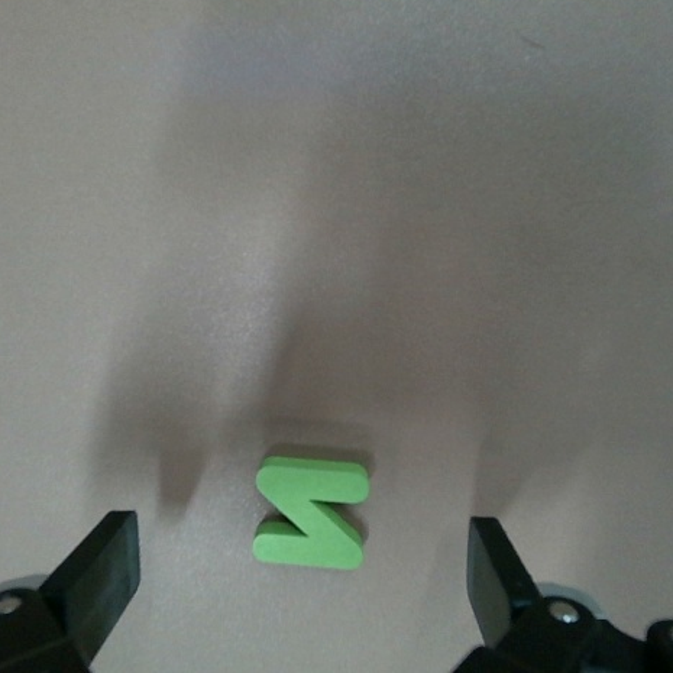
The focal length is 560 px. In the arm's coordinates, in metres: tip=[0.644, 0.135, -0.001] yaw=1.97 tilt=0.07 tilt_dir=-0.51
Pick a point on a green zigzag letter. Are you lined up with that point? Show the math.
Green zigzag letter: at (313, 513)
Going straight down, the gripper lands at: (303, 543)
Error right in the picture ≈ 0.003 m
Error up in the picture ≈ 0.011 m
Picture right, in the arm's axes = (cos(yaw), sin(yaw)) = (cos(1.97), sin(1.97)) = (-0.389, 0.921)
Picture up, in the arm's axes = (-sin(yaw), cos(yaw)) = (-0.921, -0.389)
Move = error right × picture right + error up × picture up = 0.003 × (-0.389, 0.921) + 0.011 × (-0.921, -0.389) = (-0.011, -0.002) m
New position = tip + move = (0.644, 0.135) + (-0.011, -0.002) = (0.633, 0.133) m
Length of the move = √((-0.011)² + (-0.002)²) = 0.011 m
Lined up (within 0.02 m)? 0.011 < 0.02, so yes
